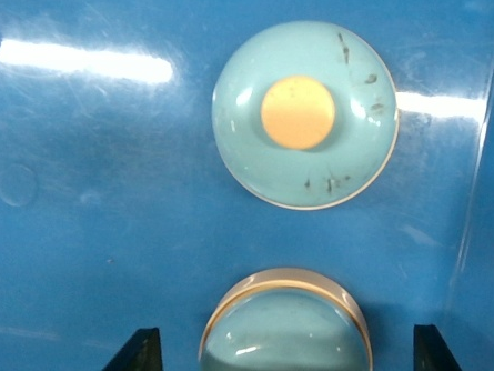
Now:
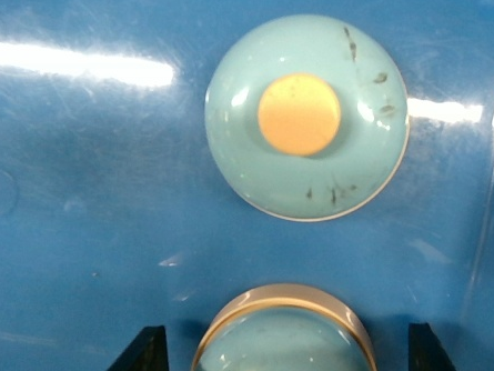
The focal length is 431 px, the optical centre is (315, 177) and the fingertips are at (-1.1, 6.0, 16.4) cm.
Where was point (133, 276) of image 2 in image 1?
[145, 262]
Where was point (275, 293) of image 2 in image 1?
[277, 276]
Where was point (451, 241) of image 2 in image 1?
[438, 227]
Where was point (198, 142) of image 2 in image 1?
[204, 138]
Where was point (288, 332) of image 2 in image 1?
[289, 310]
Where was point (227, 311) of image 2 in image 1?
[232, 293]
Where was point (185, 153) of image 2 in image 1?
[193, 148]
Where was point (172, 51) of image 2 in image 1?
[180, 54]
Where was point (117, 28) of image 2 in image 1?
[128, 32]
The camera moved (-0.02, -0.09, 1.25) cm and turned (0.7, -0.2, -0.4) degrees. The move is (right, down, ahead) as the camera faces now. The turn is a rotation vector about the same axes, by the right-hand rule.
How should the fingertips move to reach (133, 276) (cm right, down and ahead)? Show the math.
Same point in image 1: (145, 262)
Lens distortion: small
With the camera's turn undone = (145, 262) rotated by (-0.7, 0.2, 0.4) degrees = (146, 266)
Shift in x = 146 - 133 = 13 px
Pixels from centre = 146 - 315 = -169 px
Depth = (focal length * move right - pixels from centre * move ahead) / shift = (431 * (-0.02) - (-169) * 1.25) / 13 = (-8.62 - (-211.25)) / 13 = 202.63 / 13 = 15.6 cm
Right of the camera = (x - centre x) * depth / focal length = (133 - 315) * 15.6 / 431 = -6.6 cm
Down from the camera = (y - centre y) * depth / focal length = (276 - 177) * 15.6 / 431 = 3.6 cm
From the fingertips = (right, down, depth) - fingertips = (-6.6, 3.6, 15.6) - (-1.1, 6.0, 16.4) = (-5.5, -2.4, -0.8) cm
If I closed now, would that point be between the fingertips? no
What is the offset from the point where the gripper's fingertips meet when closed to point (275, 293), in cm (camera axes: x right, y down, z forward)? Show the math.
Same point in image 1: (277, 276)
Lens distortion: small
With the camera's turn undone = (277, 276) rotated by (-0.7, 0.2, 0.4) degrees = (278, 281)
Shift in y = 281 - 293 = -12 px
Pixels from centre = 281 - 177 = 104 px
Depth = (focal length * move down - pixels from centre * move ahead) / shift = (431 * (-0.09) - 104 * 1.25) / (-12) = (-38.79 - 130) / (-12) = -168.79 / (-12) = 14.1 cm
Right of the camera = (x - centre x) * depth / focal length = (275 - 315) * 14.1 / 431 = -1.3 cm
Down from the camera = (y - centre y) * depth / focal length = (293 - 177) * 14.1 / 431 = 3.8 cm
From the fingertips = (right, down, depth) - fingertips = (-1.3, 3.8, 14.1) - (-1.1, 6.0, 16.4) = (-0.2, -2.2, -2.3) cm
If I closed now, would that point be between the fingertips? no
